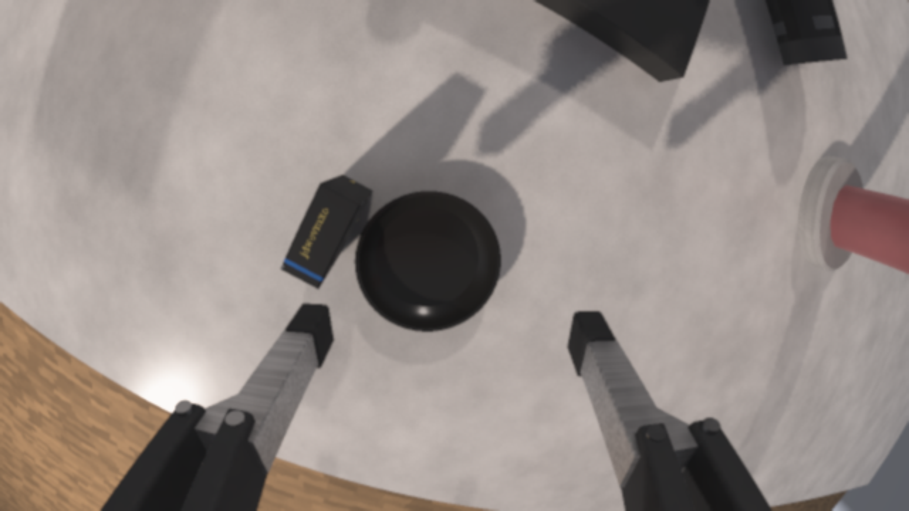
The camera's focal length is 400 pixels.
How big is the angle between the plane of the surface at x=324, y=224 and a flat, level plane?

0 degrees

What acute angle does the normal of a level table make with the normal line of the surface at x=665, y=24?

0 degrees

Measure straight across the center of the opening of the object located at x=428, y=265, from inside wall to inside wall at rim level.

2.5 inches

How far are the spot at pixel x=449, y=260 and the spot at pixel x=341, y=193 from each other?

2.8 inches

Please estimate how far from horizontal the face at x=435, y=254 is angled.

0 degrees

